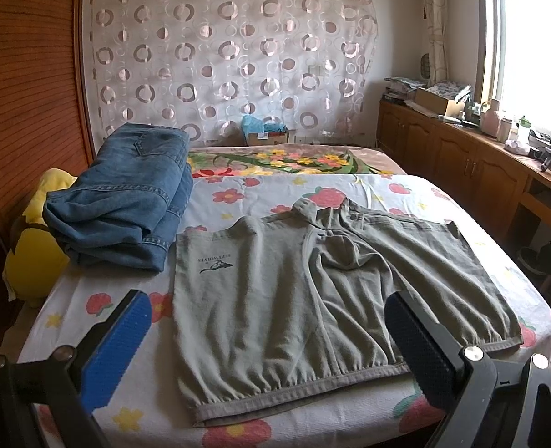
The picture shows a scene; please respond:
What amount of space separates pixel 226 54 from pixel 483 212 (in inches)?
77.97

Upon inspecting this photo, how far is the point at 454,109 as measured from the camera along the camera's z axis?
4.892 ft

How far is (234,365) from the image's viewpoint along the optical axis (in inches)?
8.62

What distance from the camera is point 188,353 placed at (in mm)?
224

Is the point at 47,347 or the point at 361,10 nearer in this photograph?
the point at 47,347

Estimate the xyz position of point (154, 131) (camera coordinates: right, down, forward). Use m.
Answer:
(-0.217, -0.163, 0.447)

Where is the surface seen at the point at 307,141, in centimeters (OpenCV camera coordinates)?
(26.2, -66.3, 217.9)

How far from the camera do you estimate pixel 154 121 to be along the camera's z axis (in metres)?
1.911

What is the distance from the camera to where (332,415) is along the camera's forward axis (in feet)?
0.606

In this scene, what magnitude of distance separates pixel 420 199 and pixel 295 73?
178.7 cm

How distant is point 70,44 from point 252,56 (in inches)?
52.75

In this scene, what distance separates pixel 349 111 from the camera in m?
2.071

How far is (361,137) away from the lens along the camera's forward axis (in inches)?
88.55

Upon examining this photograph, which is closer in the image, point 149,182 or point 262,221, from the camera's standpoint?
point 149,182

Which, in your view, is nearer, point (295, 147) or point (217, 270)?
point (217, 270)

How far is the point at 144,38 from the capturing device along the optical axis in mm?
1538

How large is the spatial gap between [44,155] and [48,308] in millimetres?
798

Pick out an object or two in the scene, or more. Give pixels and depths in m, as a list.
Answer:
- olive-grey pants (316, 297): 0.280 m
- bed (316, 420): 0.181 m
- yellow plush toy (36, 261): 0.416 m
- small dark logo (214, 267): 0.334 m
